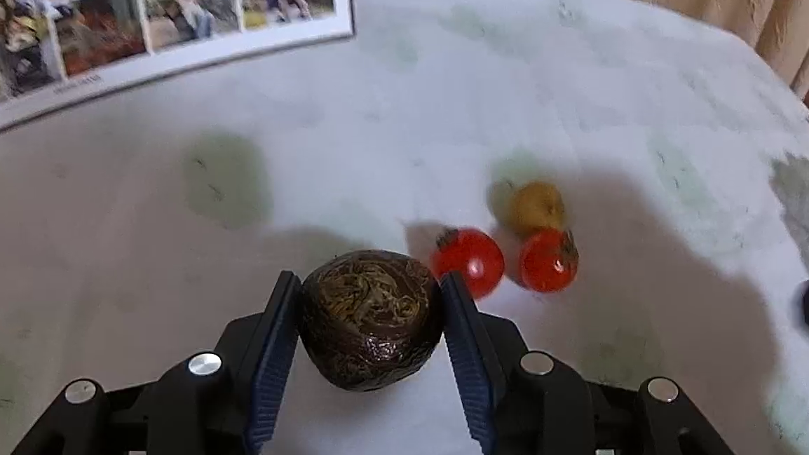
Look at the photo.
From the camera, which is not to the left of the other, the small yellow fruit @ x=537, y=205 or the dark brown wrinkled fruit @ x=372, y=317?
the small yellow fruit
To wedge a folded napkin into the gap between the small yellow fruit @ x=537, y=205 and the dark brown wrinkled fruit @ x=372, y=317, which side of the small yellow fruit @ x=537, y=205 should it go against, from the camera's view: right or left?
left
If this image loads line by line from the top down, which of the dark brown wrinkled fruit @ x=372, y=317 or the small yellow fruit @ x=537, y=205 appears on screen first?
the small yellow fruit
